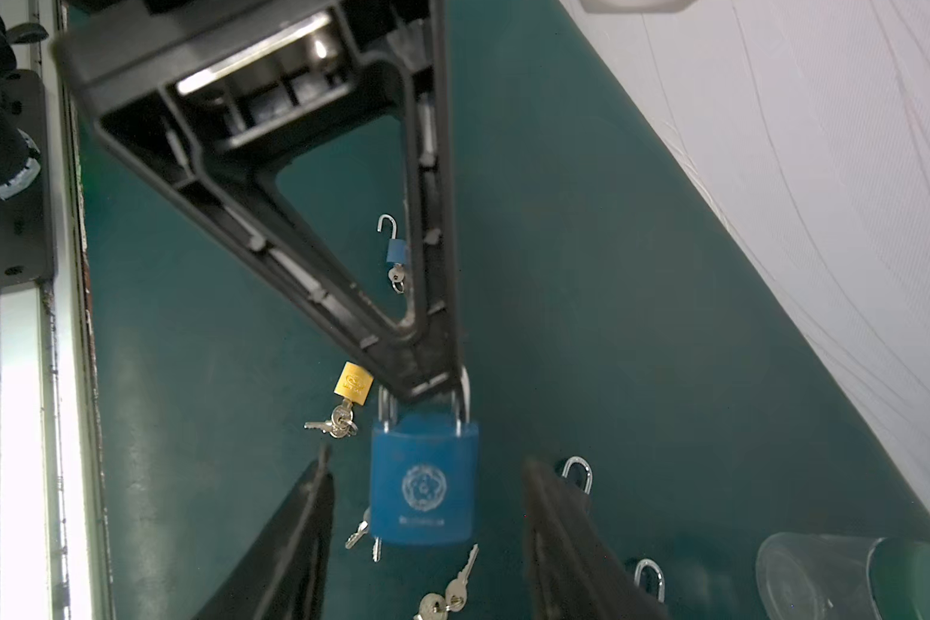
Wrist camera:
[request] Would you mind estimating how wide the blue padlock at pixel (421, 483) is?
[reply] 2.3 centimeters
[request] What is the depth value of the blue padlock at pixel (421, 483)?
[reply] 8.9 centimeters
